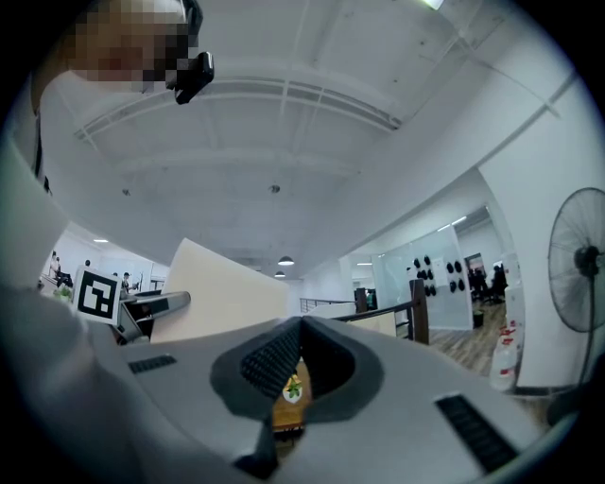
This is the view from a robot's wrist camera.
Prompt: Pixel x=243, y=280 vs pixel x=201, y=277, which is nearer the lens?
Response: Pixel x=201, y=277

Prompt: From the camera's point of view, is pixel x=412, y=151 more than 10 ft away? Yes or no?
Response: No

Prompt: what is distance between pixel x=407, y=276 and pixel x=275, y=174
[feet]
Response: Around 14.9 ft

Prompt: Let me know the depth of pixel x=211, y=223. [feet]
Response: Around 14.0 ft

